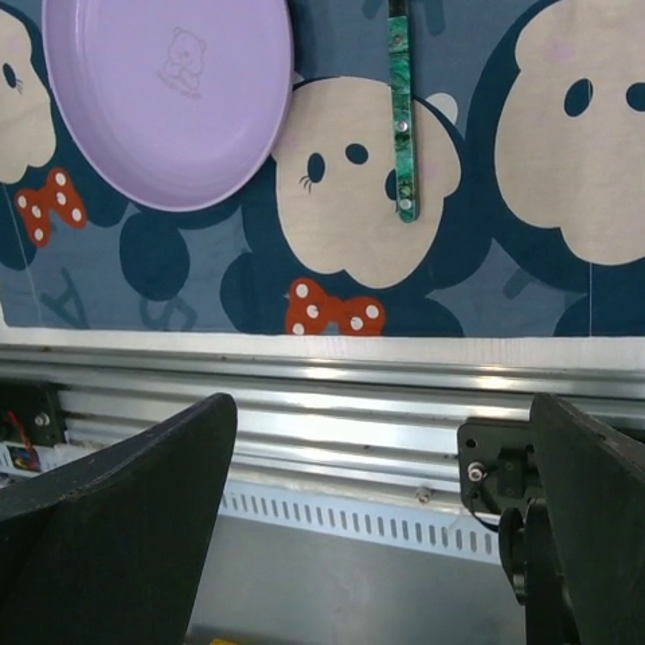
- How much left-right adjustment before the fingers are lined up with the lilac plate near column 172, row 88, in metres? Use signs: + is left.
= 0.151
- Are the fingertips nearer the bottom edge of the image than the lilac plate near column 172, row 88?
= Yes
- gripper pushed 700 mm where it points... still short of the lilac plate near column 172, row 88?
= No
